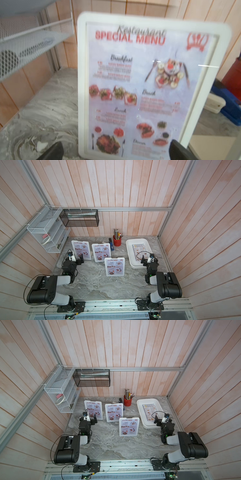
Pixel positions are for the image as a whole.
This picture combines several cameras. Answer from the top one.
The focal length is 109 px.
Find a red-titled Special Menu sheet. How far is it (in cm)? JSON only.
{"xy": [139, 85], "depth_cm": 14.0}
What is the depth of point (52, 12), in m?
0.364
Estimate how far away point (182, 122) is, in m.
0.144
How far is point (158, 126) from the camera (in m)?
0.152
